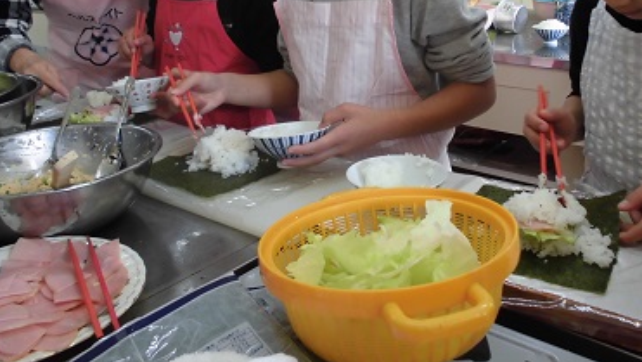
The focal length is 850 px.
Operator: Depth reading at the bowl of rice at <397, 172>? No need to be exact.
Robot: Around 1.2 m.
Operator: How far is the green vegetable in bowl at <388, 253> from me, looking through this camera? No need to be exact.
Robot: Around 0.8 m.
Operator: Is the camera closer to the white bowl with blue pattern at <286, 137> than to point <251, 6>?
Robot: Yes.
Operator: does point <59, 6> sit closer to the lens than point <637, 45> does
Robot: No.
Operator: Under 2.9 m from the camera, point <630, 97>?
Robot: Yes.
